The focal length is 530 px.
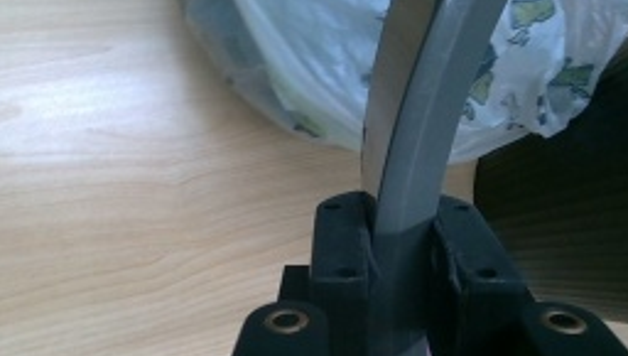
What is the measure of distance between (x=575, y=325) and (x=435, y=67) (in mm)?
43

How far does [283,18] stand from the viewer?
0.917 ft

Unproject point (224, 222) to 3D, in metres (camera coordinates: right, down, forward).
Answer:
(-0.064, 0.033, 0.389)

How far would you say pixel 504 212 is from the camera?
0.406m

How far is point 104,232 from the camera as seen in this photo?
36.7 cm

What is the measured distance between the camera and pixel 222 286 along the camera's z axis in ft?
1.244

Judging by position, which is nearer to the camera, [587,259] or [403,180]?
[403,180]

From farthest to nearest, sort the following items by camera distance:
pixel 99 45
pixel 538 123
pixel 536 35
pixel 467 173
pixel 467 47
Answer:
1. pixel 467 173
2. pixel 99 45
3. pixel 538 123
4. pixel 536 35
5. pixel 467 47

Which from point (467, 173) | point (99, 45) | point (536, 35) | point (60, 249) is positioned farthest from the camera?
point (467, 173)

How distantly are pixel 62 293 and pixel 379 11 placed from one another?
0.267 meters

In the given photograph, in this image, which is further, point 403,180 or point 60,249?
point 60,249

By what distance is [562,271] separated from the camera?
1.173ft

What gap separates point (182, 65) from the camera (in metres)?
0.404

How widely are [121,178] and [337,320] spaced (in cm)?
33.0

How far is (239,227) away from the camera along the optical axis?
391mm

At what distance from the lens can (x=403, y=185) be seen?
88mm

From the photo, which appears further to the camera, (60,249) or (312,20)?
(60,249)

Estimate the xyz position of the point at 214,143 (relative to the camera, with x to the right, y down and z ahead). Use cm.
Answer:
(-7.2, -2.5, 39.8)

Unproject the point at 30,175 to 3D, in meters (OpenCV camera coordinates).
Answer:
(-0.188, -0.001, 0.363)

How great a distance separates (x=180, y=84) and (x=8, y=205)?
0.461 ft

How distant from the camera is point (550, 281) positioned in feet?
1.233

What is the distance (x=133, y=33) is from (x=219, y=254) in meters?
0.172
